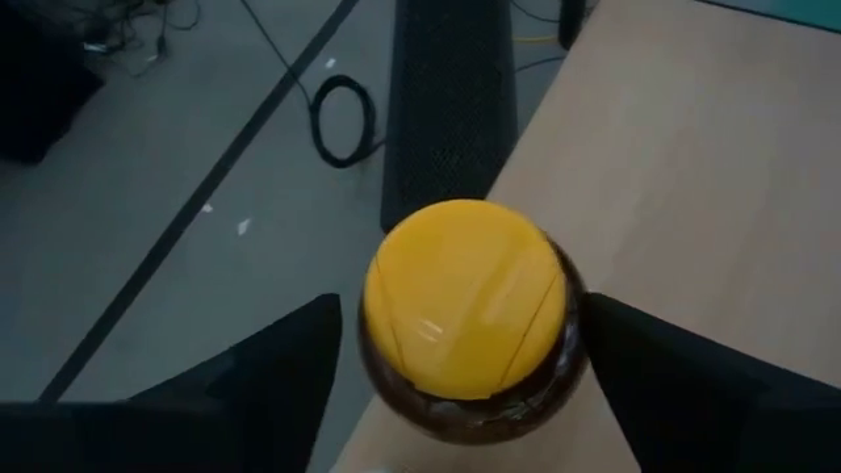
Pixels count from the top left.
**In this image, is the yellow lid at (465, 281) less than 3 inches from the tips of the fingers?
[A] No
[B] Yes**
[B] Yes

